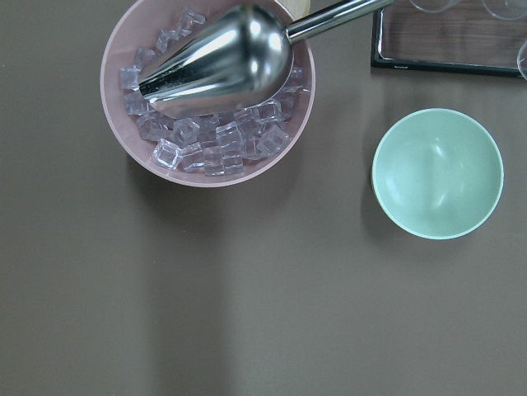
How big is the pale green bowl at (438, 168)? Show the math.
Actual size ≈ 13.5 cm
Edge pixels: (391, 127), (484, 220)
Size in the image = √((484 - 391)² + (220 - 127)²) = 132 px
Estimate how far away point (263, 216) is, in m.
0.442
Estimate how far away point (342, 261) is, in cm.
44.0
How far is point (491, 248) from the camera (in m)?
0.440
